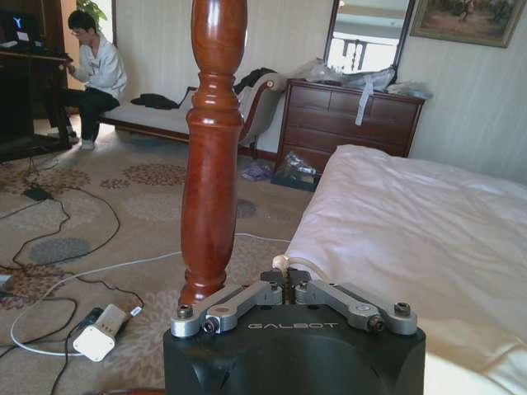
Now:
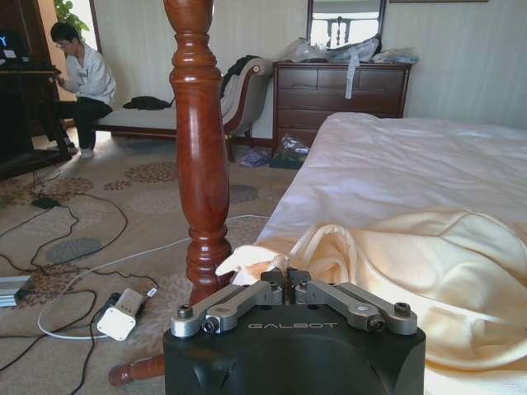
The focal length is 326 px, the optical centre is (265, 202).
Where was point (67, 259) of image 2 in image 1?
[51, 260]
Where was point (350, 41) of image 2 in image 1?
[365, 66]
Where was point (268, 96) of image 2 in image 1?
[278, 110]
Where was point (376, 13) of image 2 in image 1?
[393, 40]
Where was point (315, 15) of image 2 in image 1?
[334, 34]
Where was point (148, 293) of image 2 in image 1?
[132, 312]
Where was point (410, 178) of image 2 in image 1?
[425, 246]
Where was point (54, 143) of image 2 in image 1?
[56, 129]
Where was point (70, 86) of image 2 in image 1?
[80, 75]
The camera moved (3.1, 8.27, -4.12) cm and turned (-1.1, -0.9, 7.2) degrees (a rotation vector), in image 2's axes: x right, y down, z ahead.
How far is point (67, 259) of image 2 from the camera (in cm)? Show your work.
Same point in image 1: (51, 260)
Lens distortion: small
Without the rotation = (51, 260) rotated by (1.1, 0.9, -7.2) degrees = (67, 279)
Disparity in y = 279 - 259 = 20 px
Pixels from centre = 279 - 202 = 77 px
Depth = (focal length * move down - pixels from centre * move ahead) / disparity = (326 * 8.27 - 77 * (-4.12)) / 20 = (2696.02 - (-317.24)) / 20 = 3013.26 / 20 = 150.7 cm
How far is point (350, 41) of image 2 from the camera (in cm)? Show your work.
Same point in image 1: (365, 66)
Lens distortion: small
Without the rotation = (365, 66) rotated by (1.1, 0.9, -7.2) degrees = (353, 46)
Disparity in y = 46 - 41 = 5 px, too small to triangulate
Depth ≈ 309.4 cm
